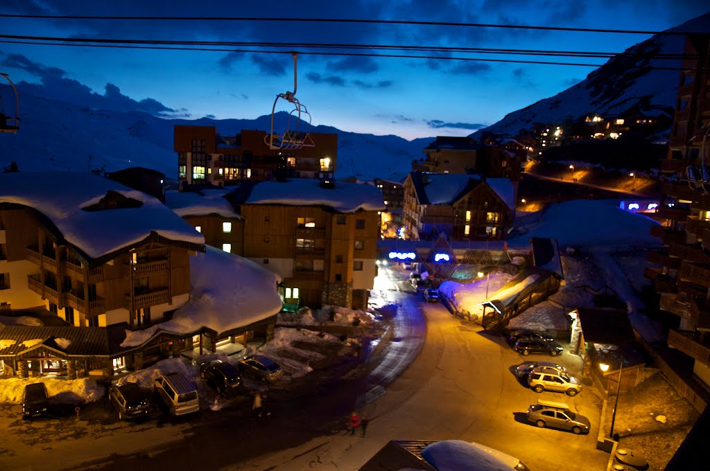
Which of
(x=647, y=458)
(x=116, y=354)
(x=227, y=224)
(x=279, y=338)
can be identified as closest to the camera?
(x=647, y=458)

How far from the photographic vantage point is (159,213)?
28750 mm

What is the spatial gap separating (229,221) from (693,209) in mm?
35823

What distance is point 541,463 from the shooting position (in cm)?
2066

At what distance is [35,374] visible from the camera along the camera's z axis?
1031 inches

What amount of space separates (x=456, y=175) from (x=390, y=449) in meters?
57.3

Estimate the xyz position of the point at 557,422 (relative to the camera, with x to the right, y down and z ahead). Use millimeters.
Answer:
(10834, 10016, 23453)

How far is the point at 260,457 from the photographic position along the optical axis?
20141 millimetres

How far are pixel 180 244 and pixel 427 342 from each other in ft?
65.2

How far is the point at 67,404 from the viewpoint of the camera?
23359mm

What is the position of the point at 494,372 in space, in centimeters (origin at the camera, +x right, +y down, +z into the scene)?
(953, 943, 2998)

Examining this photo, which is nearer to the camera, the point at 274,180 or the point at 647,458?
the point at 647,458

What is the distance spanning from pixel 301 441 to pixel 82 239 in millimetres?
16392

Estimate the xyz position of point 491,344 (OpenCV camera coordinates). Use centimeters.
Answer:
(1091, 874, 3503)

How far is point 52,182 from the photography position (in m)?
28.9

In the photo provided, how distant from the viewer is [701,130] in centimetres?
2702

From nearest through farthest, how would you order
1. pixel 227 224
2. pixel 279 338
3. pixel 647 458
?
pixel 647 458, pixel 279 338, pixel 227 224

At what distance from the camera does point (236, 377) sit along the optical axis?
1021 inches

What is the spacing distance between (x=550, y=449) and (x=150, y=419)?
20438 mm

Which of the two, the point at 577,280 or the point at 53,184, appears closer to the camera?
the point at 53,184

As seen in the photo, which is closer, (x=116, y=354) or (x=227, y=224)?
(x=116, y=354)

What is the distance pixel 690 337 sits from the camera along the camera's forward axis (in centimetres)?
2620

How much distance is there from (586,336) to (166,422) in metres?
27.4
